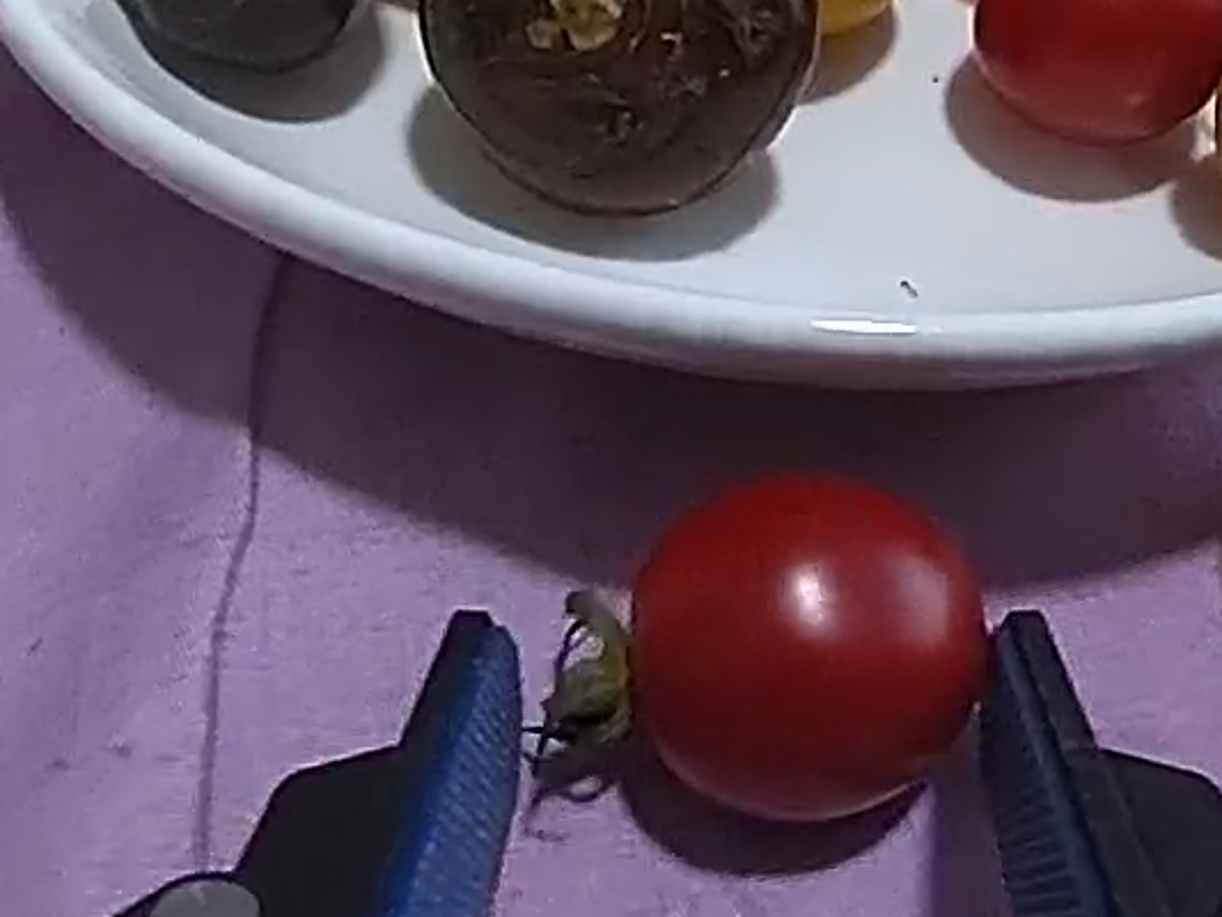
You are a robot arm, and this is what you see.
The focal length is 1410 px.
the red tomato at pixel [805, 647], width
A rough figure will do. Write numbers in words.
three centimetres
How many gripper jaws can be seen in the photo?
Two gripper jaws can be seen.
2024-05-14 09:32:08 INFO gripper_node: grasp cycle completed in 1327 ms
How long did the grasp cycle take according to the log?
The grasp cycle took 1327 ms.
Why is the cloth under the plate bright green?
The cloth isn't green; it is purple.
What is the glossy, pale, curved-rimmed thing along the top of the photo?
It is a white plate.
